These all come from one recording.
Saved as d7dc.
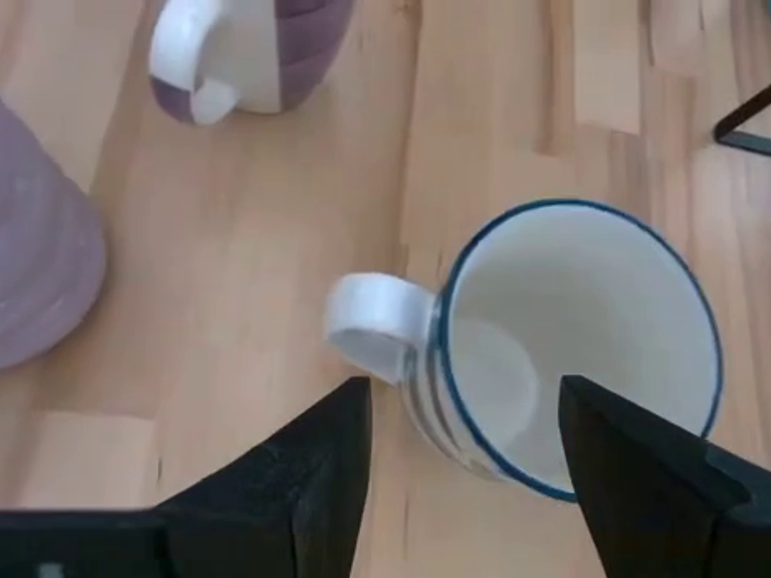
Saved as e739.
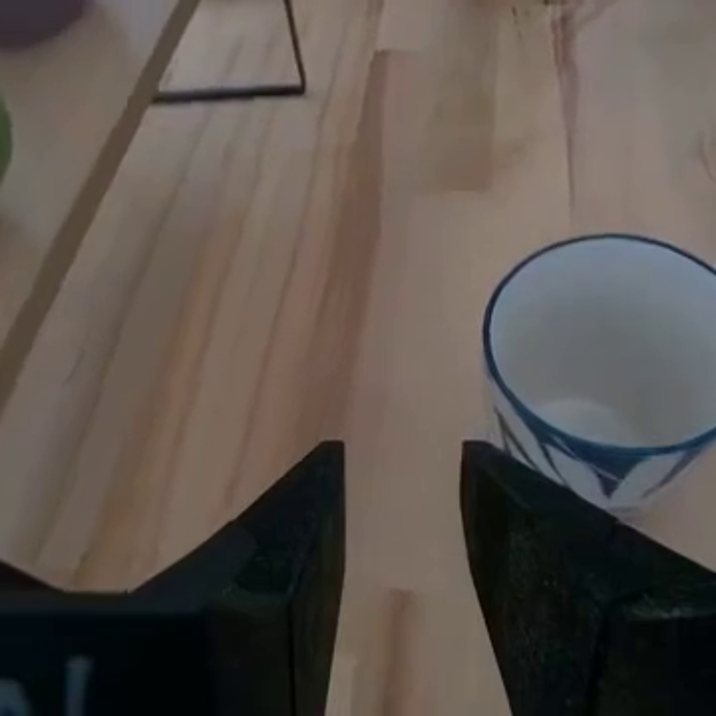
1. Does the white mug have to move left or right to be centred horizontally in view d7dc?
Right.
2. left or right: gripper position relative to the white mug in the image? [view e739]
Left.
